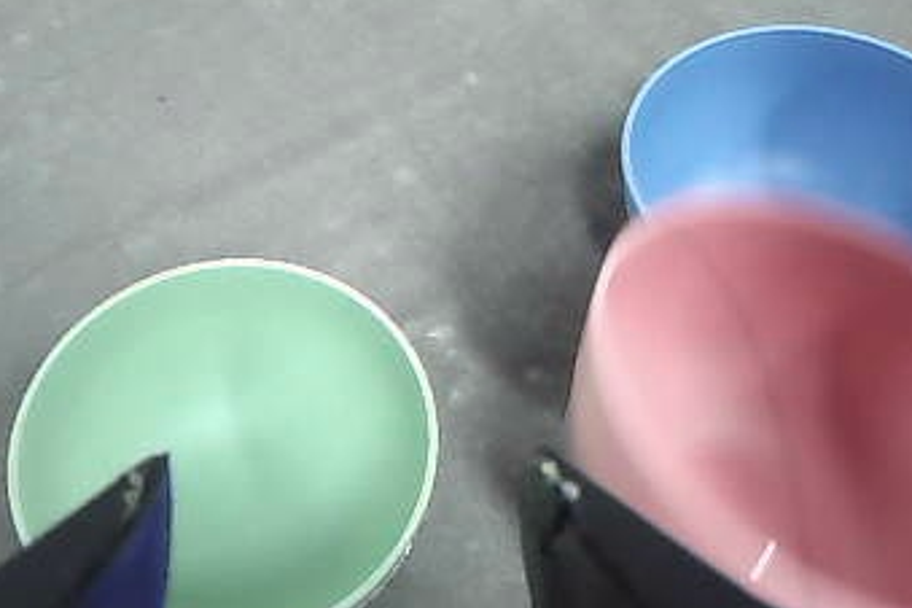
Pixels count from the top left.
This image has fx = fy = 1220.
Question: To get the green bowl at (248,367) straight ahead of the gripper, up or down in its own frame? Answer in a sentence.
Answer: To aim directly at the green bowl at (248,367), the end effector must shift, in its own frame, down.

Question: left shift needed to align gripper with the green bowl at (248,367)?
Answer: Yes.

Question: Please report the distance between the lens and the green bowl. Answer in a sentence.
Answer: The green bowl is at a depth of 49.1 centimeters.

